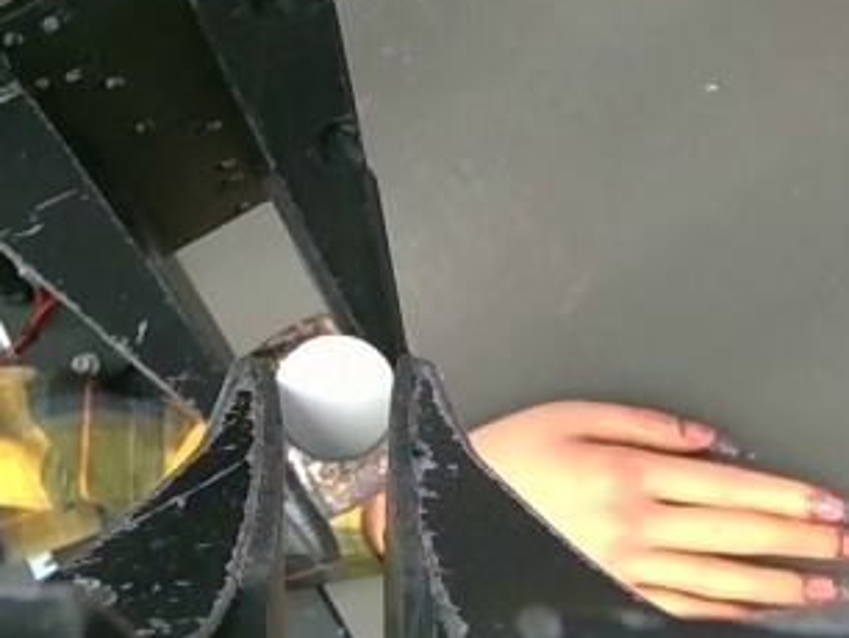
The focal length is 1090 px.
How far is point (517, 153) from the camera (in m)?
0.533
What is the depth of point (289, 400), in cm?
13.4
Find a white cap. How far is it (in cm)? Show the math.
Location: (337, 378)
Endpoints: (335, 337), (335, 459)
Apparent size = 459 - 337 = 122 px
Real size ≈ 1.5 cm
Depth = focal length × real size / apparent size = 1090 × 1.5 / 122 = 13.4 cm
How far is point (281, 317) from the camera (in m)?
0.554
